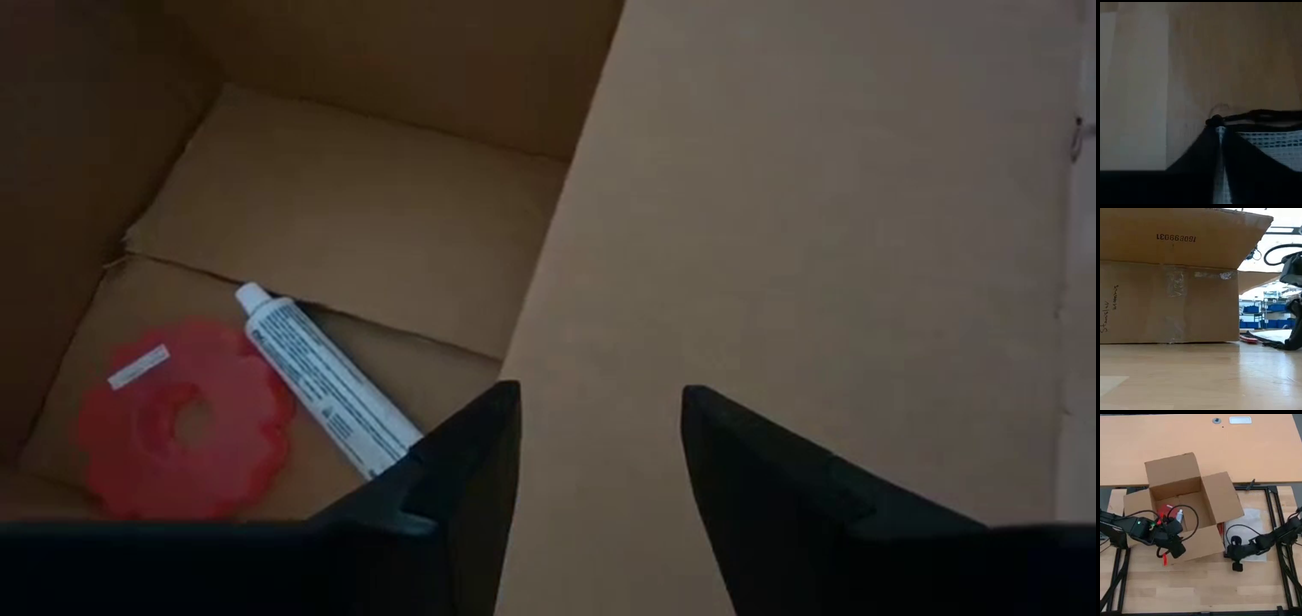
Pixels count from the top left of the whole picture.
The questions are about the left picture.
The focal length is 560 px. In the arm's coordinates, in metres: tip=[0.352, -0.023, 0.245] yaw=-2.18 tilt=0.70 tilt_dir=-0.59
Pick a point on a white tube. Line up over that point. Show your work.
White tube: at (325, 380)
Spot straight below the gripper: (590, 449)
Offset right in the image ≈ -0.146 m
Offset up in the image ≈ 0.054 m
Image right, in the arm's axes = (cos(yaw), sin(yaw)) = (cos(-2.18), sin(-2.18)) = (-0.572, -0.820)
Image up, in the arm's axes = (-sin(yaw), cos(yaw)) = (0.820, -0.572)
Move = offset right * image right + offset up * image up = -0.146 * (-0.572, -0.820) + 0.054 * (0.820, -0.572) = (0.128, 0.089) m
New position = tip + move = (0.352, -0.023) + (0.128, 0.089) = (0.480, 0.066) m
Length of the move = sqrt(0.128^2 + 0.089^2) = 0.156 m
Lined up before the move (within 0.02 m)? 0.156 >= 0.02, so no
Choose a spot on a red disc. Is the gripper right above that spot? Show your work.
Red disc: at (184, 417)
Spot straight below the gripper: (590, 449)
Offset right in the image ≈ -0.232 m
Offset up in the image ≈ 0.036 m
Image right, in the arm's axes = (cos(yaw), sin(yaw)) = (cos(-2.18), sin(-2.18)) = (-0.572, -0.820)
Image up, in the arm's axes = (-sin(yaw), cos(yaw)) = (0.820, -0.572)
Move = offset right * image right + offset up * image up = -0.232 * (-0.572, -0.820) + 0.036 * (0.820, -0.572) = (0.162, 0.170) m
New position = tip + move = (0.352, -0.023) + (0.162, 0.170) = (0.514, 0.147) m
Length of the move = sqrt(0.162^2 + 0.170^2) = 0.235 m
Lined up (within 0.02 m)? 0.235 >= 0.02, so no
